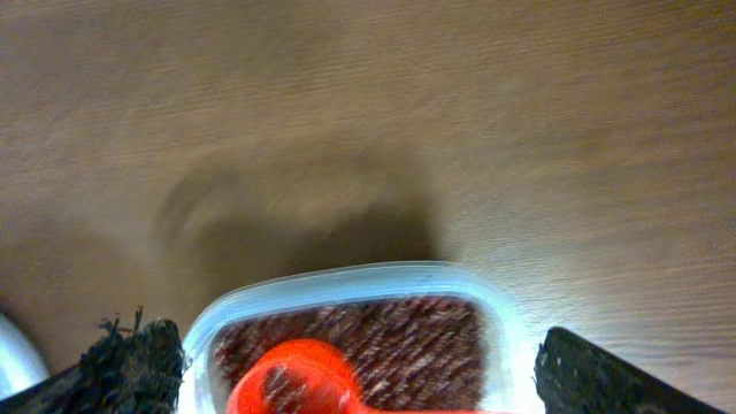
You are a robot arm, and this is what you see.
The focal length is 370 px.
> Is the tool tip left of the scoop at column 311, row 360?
No
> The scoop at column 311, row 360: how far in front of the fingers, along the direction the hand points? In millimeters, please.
About 54 millimeters
